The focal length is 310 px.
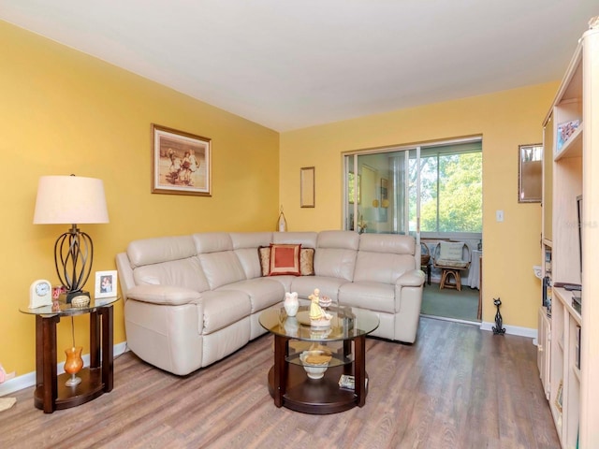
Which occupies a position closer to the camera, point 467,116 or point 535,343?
point 535,343

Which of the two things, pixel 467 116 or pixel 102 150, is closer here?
pixel 102 150

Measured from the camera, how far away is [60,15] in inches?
77.9

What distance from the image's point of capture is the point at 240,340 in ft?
8.80

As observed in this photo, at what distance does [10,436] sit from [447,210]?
5918 millimetres

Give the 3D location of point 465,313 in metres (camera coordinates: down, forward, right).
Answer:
(1.10, 3.80, 2.05)

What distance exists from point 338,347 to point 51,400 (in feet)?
6.42

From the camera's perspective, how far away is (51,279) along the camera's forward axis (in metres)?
2.28

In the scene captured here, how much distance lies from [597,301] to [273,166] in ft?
13.2

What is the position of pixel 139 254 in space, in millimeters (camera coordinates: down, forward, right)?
(256, 2600, -1345)

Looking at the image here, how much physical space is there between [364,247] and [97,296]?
2.70 metres

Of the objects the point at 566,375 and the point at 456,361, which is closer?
the point at 566,375

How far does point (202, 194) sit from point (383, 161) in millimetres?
2375

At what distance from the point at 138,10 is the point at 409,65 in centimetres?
207

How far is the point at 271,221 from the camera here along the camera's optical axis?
4.66m

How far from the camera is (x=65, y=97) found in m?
2.34

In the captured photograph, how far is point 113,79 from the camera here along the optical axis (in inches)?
104

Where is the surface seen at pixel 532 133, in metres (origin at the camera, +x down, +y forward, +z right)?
(-0.90, 3.04, 2.30)

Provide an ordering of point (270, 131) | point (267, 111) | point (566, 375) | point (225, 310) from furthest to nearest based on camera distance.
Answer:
point (270, 131)
point (267, 111)
point (225, 310)
point (566, 375)

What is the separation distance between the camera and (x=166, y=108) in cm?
308

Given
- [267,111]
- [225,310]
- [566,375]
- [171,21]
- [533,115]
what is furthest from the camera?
[267,111]

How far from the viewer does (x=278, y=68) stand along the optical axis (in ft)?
8.84

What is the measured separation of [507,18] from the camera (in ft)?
6.57
